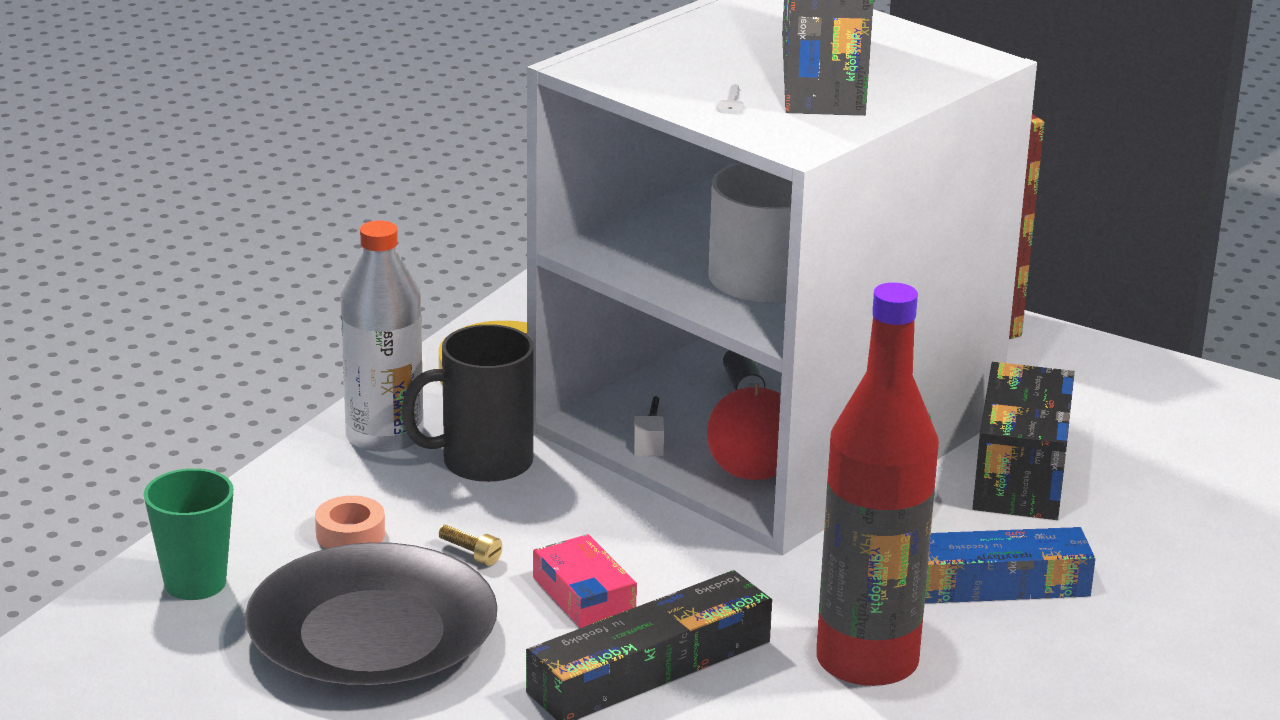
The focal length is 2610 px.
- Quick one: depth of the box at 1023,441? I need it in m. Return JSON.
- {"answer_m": 2.07}
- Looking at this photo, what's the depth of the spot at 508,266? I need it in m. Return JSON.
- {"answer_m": 4.20}
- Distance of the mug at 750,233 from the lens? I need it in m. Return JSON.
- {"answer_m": 2.02}
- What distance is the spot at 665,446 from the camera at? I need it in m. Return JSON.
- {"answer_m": 2.16}
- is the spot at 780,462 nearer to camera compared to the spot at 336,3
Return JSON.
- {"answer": true}
